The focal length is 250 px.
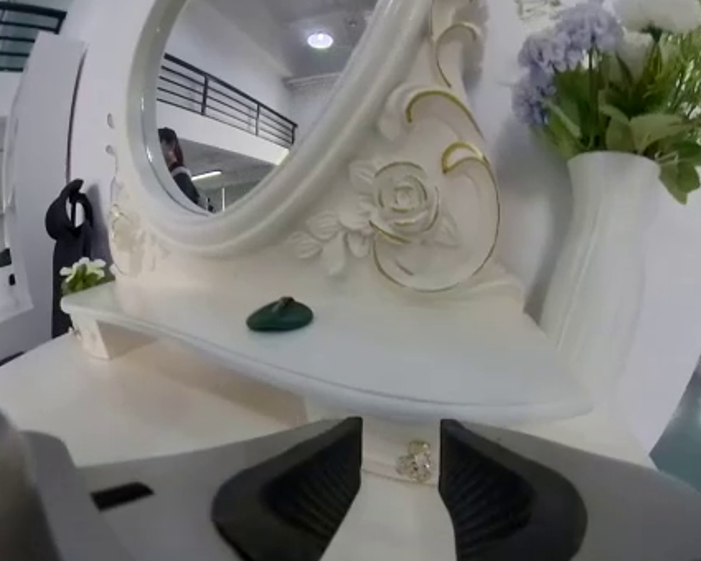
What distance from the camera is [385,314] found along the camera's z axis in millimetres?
228

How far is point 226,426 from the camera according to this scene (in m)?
0.213

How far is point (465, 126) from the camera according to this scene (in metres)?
0.184

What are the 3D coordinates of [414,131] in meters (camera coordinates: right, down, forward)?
(0.052, -0.134, 0.200)

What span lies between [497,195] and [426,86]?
11.6 cm

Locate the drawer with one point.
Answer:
(385, 466)

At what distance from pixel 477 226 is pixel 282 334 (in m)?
0.185

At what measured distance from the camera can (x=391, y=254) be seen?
0.231m

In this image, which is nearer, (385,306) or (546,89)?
(546,89)

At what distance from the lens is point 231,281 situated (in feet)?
1.047

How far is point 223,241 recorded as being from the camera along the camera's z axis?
0.296 meters

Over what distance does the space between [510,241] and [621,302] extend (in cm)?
11.4

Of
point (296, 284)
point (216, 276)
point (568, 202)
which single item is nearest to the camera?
point (568, 202)

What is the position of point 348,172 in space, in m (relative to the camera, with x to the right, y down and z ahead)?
(-0.004, -0.102, 0.230)

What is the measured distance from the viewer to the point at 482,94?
7.10 inches

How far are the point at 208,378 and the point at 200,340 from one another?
0.137 meters

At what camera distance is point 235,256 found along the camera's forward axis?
11.94 inches

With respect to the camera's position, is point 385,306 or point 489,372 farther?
point 385,306
